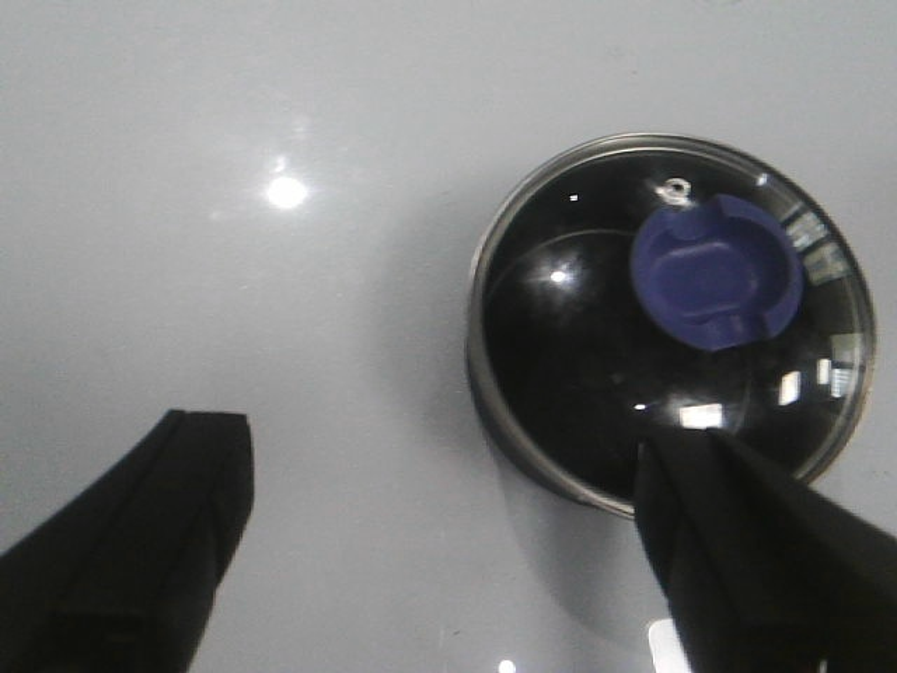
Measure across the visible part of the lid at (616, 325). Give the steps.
Physical size ≈ 17.1 cm
Edges: (468, 355), (860, 278)
Size in pixels = sqrt((860 - 468)^2 + (355 - 278)^2) = 399 px
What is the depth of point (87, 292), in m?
0.376
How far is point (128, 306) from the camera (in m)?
0.375
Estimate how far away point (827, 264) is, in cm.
29.9
